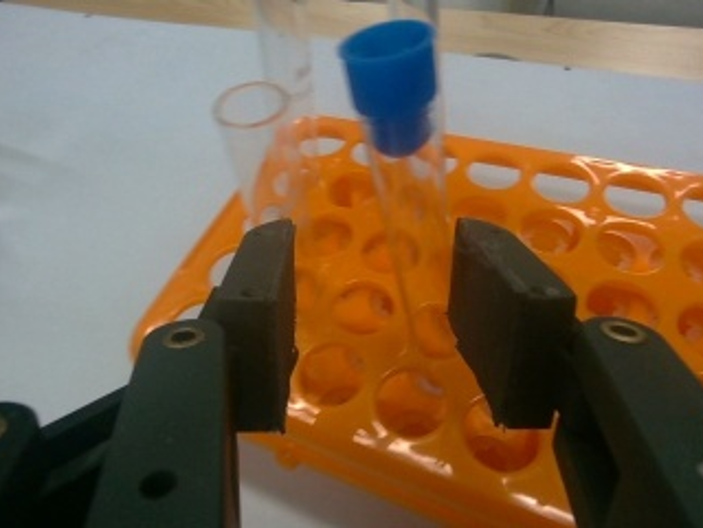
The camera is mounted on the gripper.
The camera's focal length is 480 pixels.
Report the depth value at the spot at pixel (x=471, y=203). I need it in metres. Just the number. 0.16
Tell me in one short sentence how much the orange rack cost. The photo doesn't show what the orange rack cost, so I can't tell.
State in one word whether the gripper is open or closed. Open
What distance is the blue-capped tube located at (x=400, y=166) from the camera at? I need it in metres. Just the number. 0.09
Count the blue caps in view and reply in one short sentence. There is one blue cap in view.
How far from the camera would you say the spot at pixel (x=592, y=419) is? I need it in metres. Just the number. 0.07
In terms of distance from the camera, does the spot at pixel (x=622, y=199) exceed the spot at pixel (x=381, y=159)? Yes.
